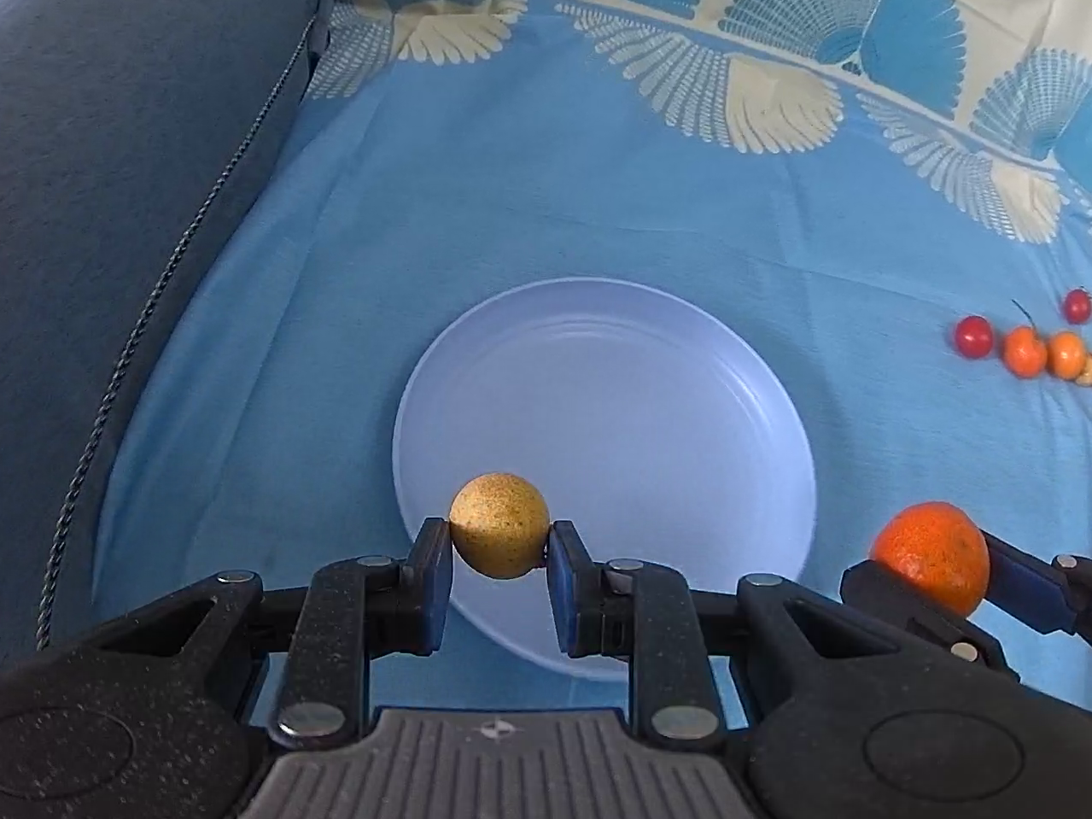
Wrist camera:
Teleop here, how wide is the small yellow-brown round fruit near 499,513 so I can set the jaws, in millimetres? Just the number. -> 23
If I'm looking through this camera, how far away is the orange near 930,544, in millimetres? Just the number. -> 137
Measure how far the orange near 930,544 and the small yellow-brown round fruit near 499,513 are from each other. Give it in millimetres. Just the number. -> 115
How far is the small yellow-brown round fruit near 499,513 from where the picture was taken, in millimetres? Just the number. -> 141
